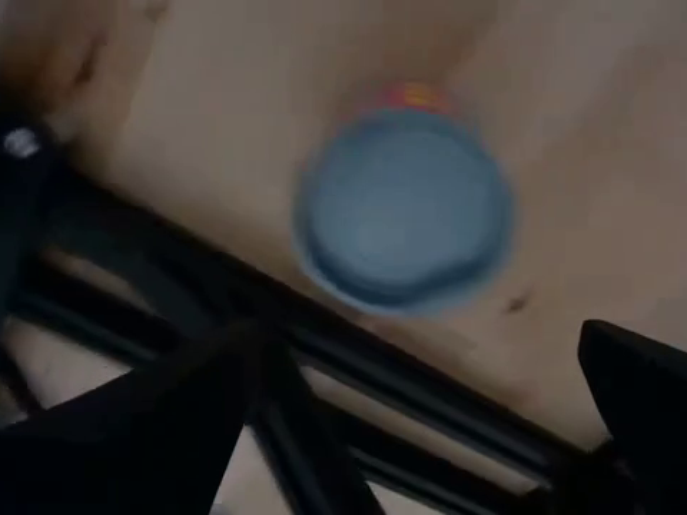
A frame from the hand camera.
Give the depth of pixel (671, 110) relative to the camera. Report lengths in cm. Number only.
16.6
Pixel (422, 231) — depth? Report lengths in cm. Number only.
14.6
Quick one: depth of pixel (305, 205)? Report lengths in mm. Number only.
144
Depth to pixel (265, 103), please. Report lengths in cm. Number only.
18.4
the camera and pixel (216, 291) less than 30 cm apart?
yep
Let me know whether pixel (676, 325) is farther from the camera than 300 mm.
nope
